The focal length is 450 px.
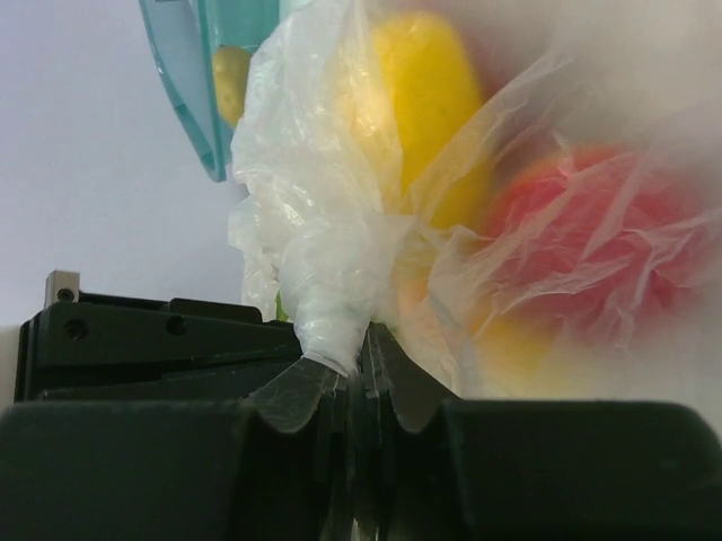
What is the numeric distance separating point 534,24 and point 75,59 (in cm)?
69.0

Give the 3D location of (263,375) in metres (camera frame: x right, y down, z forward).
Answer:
(-0.035, 0.039, 0.162)

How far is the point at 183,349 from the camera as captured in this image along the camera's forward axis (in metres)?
0.162

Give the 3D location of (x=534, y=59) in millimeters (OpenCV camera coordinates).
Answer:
(77, -92, 193)

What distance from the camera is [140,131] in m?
0.687

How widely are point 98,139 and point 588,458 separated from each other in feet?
2.559

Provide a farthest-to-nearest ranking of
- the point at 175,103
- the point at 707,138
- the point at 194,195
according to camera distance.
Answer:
1. the point at 194,195
2. the point at 175,103
3. the point at 707,138

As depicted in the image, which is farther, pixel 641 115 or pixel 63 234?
pixel 63 234

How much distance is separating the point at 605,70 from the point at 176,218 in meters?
0.686

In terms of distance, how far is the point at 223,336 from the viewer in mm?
166

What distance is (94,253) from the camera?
2.235 ft

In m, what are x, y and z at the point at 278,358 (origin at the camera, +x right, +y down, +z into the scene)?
(-0.030, 0.034, 0.166)

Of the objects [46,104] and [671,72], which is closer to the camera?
[671,72]

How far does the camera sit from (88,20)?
63.6 centimetres

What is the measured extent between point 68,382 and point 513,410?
163 millimetres

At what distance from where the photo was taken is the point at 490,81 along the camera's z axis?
0.718 feet

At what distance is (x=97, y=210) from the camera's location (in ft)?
2.217

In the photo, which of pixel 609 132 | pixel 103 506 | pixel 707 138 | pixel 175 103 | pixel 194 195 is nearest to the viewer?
pixel 103 506

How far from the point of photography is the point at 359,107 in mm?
161

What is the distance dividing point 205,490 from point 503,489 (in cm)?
2.1

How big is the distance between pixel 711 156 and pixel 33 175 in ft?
2.516

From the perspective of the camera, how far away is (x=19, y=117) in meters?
0.616

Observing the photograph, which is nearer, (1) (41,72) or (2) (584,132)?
(2) (584,132)
